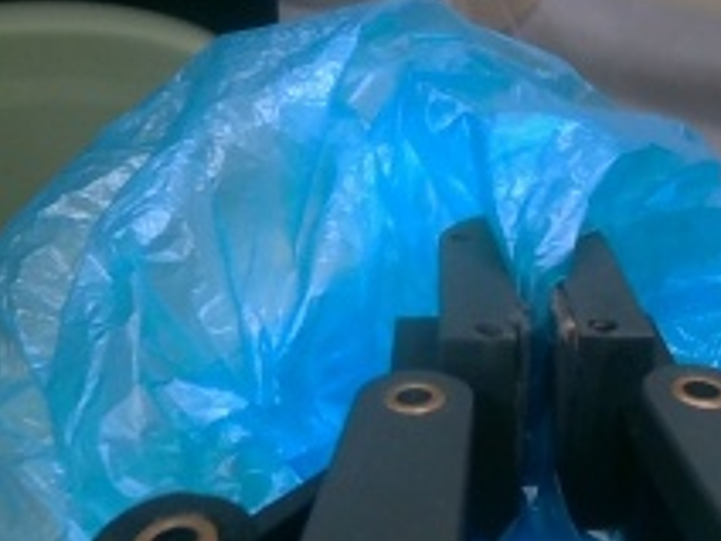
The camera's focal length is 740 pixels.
Q1. Quick sanity check: the point at (607, 73) more than 850 mm out from the camera? (yes/no)
A1. Yes.

Q2. am i right that the point at (454, 461) is further from camera than the point at (260, 1)
(yes/no)
A2. No.

Q3. Is the point at (702, 103) more distant from the camera than 800 mm? (yes/no)
A3. Yes.

Q4. I'd like the distance from the camera to the point at (62, 52).
A4. Approximately 317 mm.

Q5. Distance of the point at (610, 362) from the lens?
A5. Approximately 77 mm.

Q6. How far do you reckon the point at (607, 73) is from the point at (610, 362)?
A6. Approximately 1987 mm.

